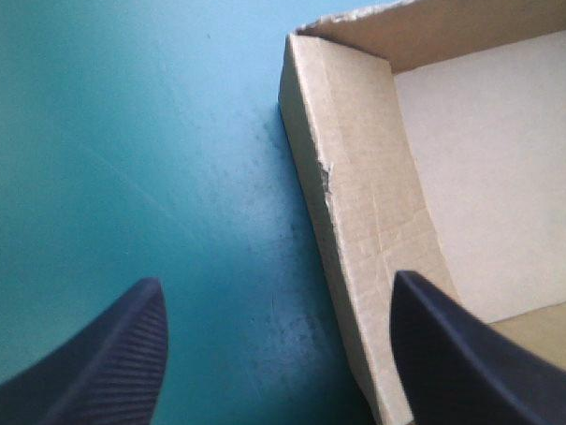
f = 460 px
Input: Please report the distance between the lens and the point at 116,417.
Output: 0.088 metres
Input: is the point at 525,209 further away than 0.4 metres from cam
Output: No
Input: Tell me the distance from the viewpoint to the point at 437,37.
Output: 0.274 metres
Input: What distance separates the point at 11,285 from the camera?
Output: 0.298 metres
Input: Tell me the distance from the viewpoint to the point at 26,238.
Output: 0.301 metres
